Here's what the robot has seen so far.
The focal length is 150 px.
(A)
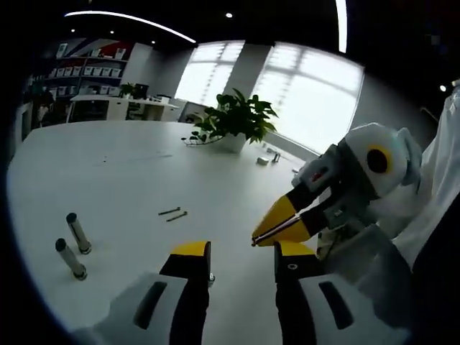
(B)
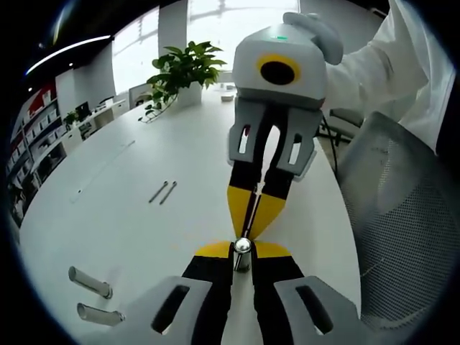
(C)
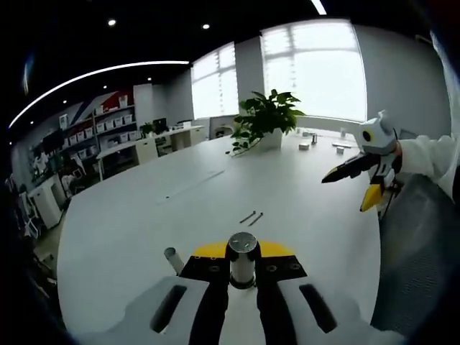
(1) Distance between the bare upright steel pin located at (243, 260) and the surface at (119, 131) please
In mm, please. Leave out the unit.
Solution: 5224
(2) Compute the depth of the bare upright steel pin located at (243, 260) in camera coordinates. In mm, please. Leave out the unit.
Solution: 96
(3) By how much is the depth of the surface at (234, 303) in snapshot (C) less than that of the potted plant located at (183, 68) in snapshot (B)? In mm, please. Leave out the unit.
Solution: 399
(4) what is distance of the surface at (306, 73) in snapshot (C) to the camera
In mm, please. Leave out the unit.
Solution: 1868
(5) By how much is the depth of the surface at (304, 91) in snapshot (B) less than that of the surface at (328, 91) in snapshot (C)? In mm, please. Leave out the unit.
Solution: 1710
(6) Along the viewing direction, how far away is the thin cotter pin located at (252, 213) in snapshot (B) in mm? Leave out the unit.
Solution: 133
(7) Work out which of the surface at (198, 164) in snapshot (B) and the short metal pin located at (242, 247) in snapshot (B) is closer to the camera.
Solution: short metal pin located at (242, 247) in snapshot (B)
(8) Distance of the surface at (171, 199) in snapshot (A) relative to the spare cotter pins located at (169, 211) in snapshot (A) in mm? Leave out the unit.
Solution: 46
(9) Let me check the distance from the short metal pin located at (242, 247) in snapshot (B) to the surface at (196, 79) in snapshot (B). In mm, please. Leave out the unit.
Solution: 730
